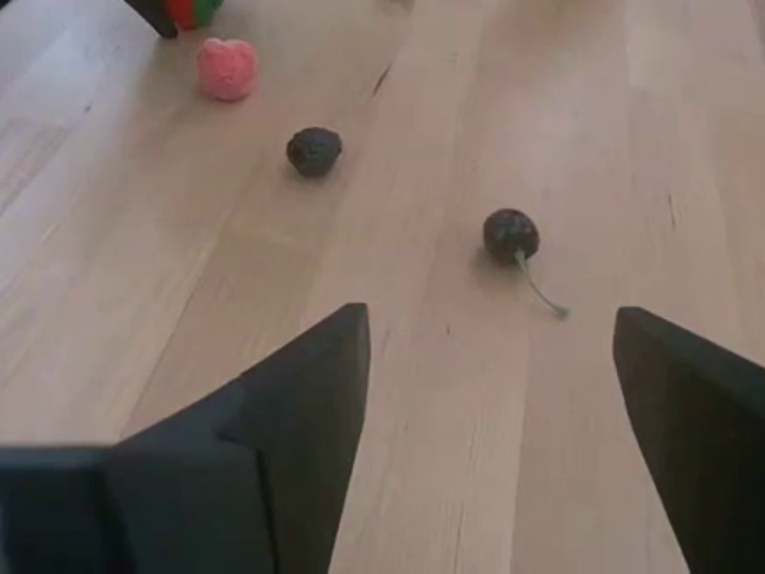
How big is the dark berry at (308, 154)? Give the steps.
Physical span: about 2.5 cm
Edges: (295, 168), (332, 132)
Span in the image = sqrt((332 - 295)^2 + (168 - 132)^2) = 52 px
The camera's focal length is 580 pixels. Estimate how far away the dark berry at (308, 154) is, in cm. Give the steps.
Depth = focal length * physical span / span in the image = 580 * 2.5 / 52 = 27.9 cm
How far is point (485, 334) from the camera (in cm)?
24.1
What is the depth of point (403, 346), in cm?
23.3
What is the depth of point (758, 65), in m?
0.381
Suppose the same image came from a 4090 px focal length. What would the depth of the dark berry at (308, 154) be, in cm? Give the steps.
Depth = focal length * physical span / span in the image = 4090 * 2.5 / 52 = 196.6 cm
